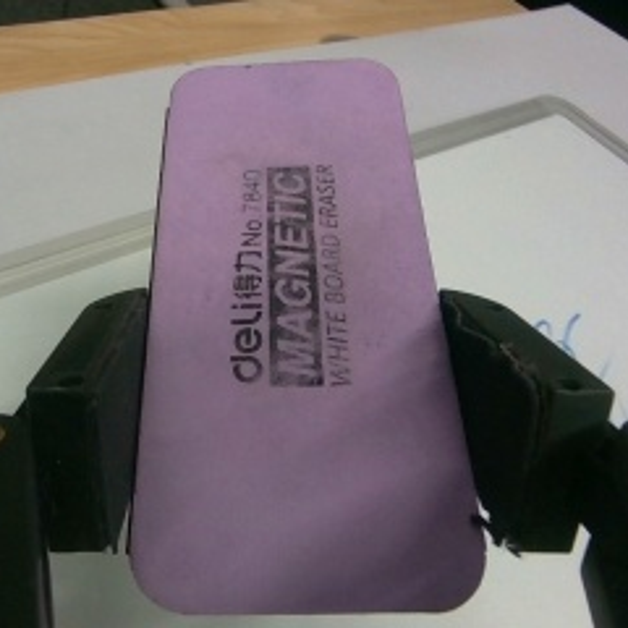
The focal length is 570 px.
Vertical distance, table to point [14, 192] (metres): 0.00
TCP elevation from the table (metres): 0.08
